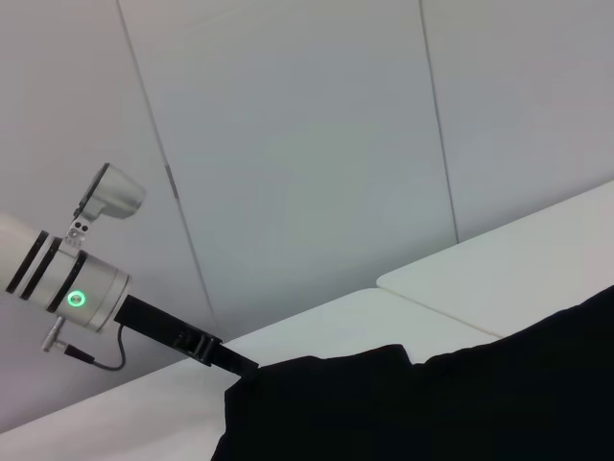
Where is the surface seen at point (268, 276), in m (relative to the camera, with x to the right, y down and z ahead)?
(-0.061, 0.060, 0.802)

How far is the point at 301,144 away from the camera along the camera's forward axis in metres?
0.785

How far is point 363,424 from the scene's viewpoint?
18.87 inches

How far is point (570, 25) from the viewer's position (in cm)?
90.6

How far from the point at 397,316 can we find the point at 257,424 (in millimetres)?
239

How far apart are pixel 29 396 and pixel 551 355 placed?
58.6 centimetres

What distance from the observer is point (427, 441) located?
445 millimetres

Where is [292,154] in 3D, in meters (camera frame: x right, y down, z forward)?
(-0.028, -0.106, 0.782)

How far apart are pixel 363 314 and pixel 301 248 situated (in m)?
0.150

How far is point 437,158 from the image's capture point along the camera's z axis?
0.868 meters

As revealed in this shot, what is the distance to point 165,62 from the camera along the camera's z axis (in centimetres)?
70.1

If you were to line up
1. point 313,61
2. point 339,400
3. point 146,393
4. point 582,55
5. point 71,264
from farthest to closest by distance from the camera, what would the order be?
point 582,55, point 313,61, point 146,393, point 339,400, point 71,264

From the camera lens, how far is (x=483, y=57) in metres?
0.864

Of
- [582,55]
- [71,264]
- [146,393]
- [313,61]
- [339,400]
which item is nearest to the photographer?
[71,264]

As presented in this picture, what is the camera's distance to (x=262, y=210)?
78.2 centimetres

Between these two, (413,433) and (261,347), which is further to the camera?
(261,347)

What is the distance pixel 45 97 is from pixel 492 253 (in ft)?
1.950

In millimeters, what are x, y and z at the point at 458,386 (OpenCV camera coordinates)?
(125, 132, 503)

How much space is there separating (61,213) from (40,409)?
238 millimetres

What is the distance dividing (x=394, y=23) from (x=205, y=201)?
13.99 inches

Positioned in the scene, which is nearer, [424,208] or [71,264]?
[71,264]

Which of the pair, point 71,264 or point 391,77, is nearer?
point 71,264

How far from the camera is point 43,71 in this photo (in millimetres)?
656
